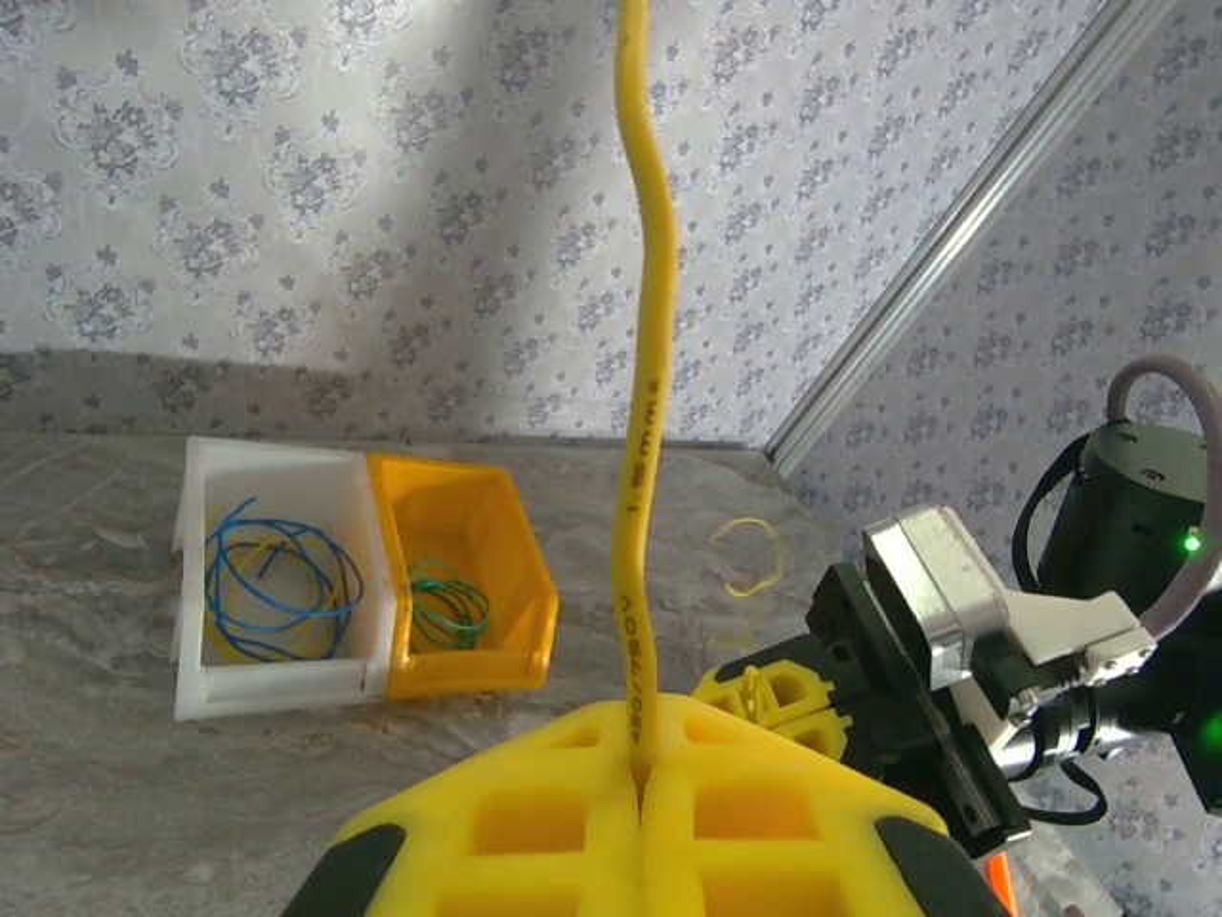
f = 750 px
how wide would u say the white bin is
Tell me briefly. My estimate is 12.0 cm.
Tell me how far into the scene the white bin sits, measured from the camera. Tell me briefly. It's about 45.2 cm away.
